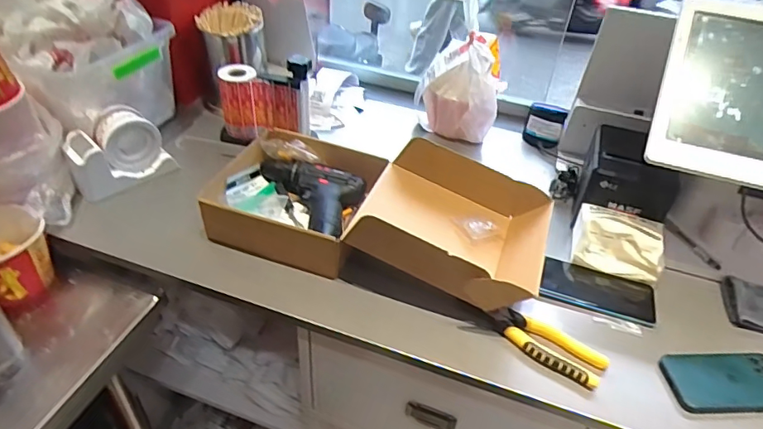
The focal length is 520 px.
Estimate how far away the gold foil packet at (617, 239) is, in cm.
76.0
